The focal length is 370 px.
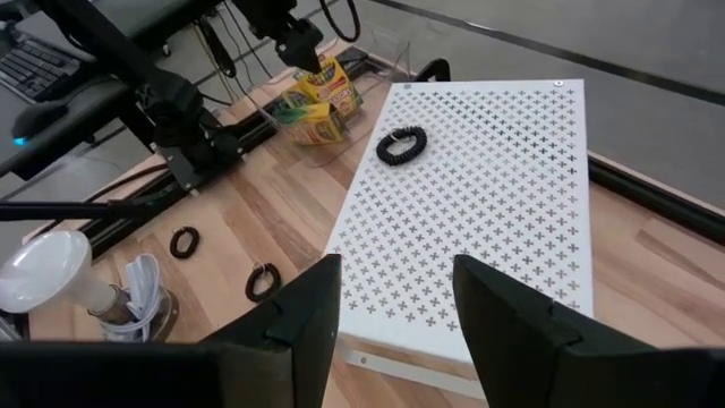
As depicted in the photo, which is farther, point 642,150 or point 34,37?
point 642,150

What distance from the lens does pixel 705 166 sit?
4.643 ft

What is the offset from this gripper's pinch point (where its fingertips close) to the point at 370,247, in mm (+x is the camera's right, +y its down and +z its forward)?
(-3, 19, 224)

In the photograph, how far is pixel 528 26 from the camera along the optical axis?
229.3cm

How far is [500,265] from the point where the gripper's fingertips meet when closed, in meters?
0.211

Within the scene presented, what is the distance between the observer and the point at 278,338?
5.9cm

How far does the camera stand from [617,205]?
44.9cm

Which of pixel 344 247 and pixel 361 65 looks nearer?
pixel 344 247

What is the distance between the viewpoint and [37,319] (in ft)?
1.862

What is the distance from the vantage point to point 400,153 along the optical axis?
0.390 meters

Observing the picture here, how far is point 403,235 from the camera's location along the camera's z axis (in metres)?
0.332

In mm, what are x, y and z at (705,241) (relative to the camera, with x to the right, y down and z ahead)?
(373, 39, 398)

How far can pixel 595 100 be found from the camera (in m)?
1.772

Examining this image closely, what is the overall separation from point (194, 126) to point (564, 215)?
0.553 meters

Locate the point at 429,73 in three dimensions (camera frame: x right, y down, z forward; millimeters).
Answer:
(120, -237, 656)

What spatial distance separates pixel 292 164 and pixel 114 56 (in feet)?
0.957

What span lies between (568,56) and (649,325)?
6.904 ft

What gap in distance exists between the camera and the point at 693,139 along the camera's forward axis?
58.98 inches

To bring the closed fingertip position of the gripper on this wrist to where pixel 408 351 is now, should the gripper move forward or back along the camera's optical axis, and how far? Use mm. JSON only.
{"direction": "forward", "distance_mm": 168}

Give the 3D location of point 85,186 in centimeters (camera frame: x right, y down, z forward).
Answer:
(-169.1, -11.9, 223.3)

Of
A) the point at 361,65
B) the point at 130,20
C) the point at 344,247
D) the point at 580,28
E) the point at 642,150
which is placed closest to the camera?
the point at 344,247

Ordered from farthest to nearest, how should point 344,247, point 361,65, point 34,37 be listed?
point 34,37, point 361,65, point 344,247

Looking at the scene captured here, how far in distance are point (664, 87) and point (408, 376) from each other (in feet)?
6.659

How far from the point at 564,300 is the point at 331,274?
0.780 feet

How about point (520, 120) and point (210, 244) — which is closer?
point (520, 120)

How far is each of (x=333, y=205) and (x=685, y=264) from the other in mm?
428

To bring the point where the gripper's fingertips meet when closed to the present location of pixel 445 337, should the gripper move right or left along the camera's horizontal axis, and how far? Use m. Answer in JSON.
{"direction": "right", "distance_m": 0.050}
